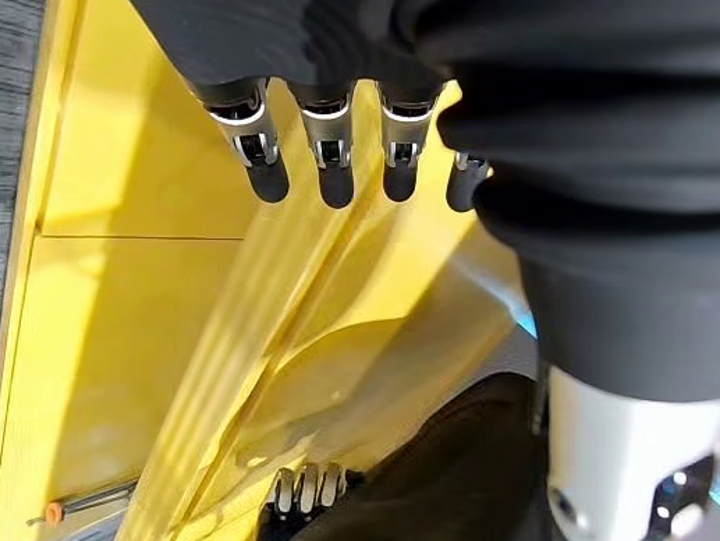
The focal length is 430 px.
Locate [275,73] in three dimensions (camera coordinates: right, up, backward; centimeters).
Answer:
(-1.6, 3.7, -8.5)

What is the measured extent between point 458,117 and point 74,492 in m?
1.096

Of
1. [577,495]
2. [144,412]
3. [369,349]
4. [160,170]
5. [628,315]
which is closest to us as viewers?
[628,315]

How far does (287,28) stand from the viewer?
0.072 metres

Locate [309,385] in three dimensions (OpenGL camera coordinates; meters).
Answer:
(-0.029, -0.066, -0.246)

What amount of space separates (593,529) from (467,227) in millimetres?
179

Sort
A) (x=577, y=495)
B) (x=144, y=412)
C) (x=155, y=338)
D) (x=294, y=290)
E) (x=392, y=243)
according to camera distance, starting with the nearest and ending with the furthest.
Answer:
(x=577, y=495)
(x=294, y=290)
(x=392, y=243)
(x=155, y=338)
(x=144, y=412)

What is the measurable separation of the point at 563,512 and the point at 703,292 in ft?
0.208

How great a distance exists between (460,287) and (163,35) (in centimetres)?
24.1

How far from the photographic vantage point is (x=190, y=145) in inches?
21.23

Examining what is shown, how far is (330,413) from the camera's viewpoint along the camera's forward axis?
0.302m

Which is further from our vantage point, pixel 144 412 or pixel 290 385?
pixel 144 412

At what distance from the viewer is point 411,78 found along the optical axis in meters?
0.087

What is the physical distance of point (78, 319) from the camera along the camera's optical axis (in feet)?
1.968

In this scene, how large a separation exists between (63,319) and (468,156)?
62.9 cm

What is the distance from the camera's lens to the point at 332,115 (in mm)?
118

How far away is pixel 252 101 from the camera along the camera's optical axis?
0.111m

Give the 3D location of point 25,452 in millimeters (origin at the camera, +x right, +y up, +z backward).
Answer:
(-544, -296, -699)

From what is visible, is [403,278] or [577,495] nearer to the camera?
[577,495]

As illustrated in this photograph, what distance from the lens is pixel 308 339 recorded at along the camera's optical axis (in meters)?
0.206

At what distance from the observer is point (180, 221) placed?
601mm

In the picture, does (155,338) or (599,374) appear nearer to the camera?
(599,374)

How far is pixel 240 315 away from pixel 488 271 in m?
0.181
